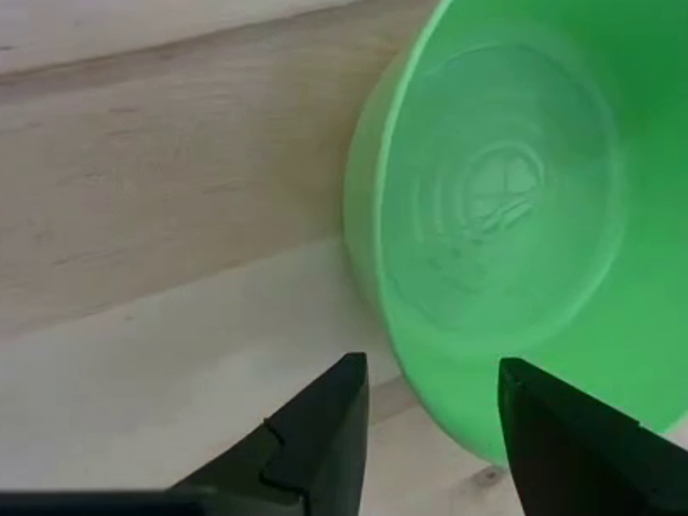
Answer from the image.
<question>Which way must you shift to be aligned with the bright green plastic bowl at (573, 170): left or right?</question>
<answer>right</answer>
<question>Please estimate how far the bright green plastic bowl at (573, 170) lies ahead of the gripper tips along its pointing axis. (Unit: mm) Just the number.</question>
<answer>69</answer>
